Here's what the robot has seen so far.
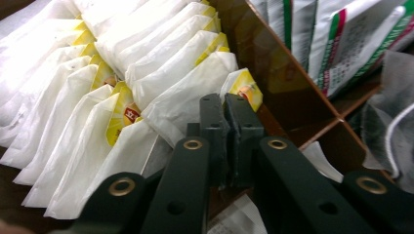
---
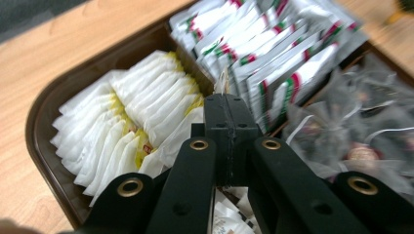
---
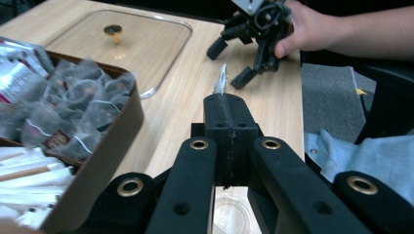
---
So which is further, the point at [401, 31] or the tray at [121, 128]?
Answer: point at [401, 31]
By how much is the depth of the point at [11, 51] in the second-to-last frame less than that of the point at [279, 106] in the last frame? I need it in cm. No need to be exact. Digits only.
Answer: 11
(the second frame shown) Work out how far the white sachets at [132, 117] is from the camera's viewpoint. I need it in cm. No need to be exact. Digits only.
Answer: 17
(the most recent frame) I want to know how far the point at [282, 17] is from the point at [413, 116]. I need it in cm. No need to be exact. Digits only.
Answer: 29
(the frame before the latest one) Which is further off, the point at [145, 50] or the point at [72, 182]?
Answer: point at [145, 50]
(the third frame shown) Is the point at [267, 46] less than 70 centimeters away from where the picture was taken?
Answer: yes
